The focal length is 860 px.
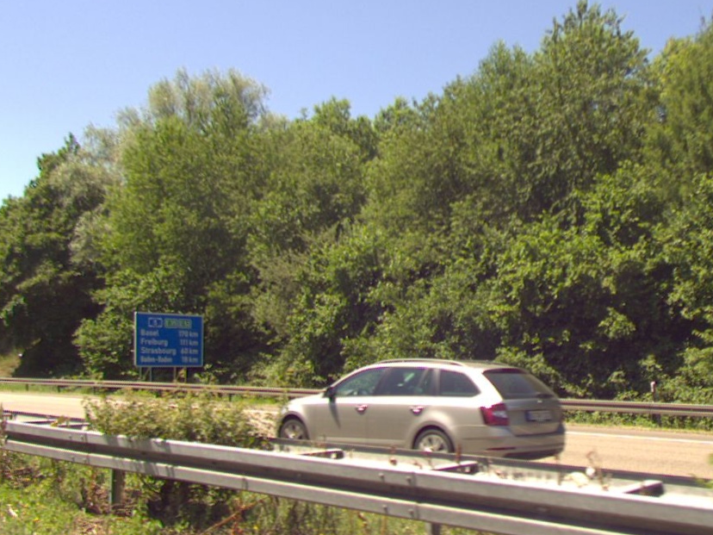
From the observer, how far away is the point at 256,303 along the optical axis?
48.4 m

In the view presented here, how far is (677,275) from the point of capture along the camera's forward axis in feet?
86.4

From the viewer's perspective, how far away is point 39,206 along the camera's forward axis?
221 feet

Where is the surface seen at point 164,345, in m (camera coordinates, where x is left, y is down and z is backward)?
(9.90, 3.98, -45.45)

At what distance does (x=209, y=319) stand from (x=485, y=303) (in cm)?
2172

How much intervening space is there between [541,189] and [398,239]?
324 inches

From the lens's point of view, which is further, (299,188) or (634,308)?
(299,188)

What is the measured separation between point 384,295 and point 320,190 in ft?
44.4

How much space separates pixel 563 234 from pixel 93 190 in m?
43.8

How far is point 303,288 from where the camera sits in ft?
136

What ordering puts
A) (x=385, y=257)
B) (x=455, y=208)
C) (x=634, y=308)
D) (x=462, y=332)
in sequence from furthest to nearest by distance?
(x=385, y=257) → (x=455, y=208) → (x=462, y=332) → (x=634, y=308)

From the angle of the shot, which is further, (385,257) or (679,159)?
(385,257)

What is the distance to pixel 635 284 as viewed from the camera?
28.7m

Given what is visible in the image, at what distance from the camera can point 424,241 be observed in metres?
38.1

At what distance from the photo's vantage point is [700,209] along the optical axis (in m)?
27.8

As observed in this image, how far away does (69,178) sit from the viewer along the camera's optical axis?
2582 inches

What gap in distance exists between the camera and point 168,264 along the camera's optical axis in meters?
52.4

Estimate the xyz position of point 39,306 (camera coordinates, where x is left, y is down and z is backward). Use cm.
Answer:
(2278, 284, -6436)

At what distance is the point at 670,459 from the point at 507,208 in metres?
28.3

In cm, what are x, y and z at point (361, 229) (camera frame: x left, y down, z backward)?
(-30, -180, -4277)

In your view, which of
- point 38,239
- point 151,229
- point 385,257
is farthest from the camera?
point 38,239

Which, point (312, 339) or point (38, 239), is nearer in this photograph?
point (312, 339)

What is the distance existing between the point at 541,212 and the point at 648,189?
428 cm
